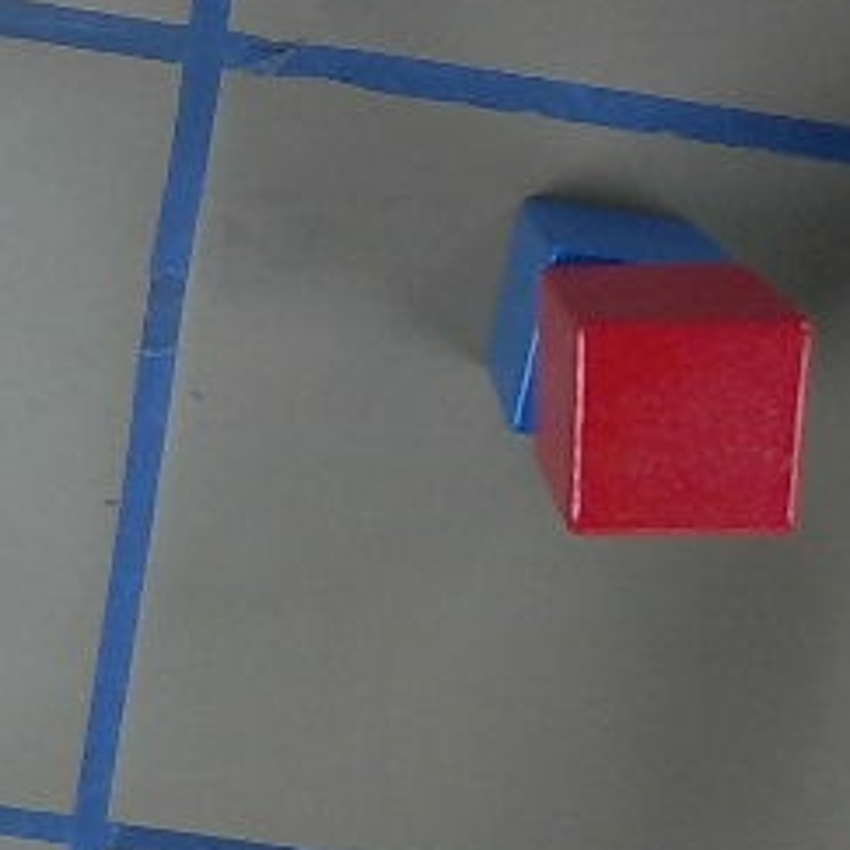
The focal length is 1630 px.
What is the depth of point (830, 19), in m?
0.41
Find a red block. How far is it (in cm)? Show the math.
Pixel: (673, 365)
Endpoints: (673, 267), (673, 529)
Apparent span = 529 - 267 = 262 px
Real span ≈ 6.0 cm
Depth = focal length * real span / apparent span = 1630 * 6.0 / 262 = 37.3 cm
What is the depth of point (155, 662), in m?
0.47
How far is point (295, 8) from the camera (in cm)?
41.7
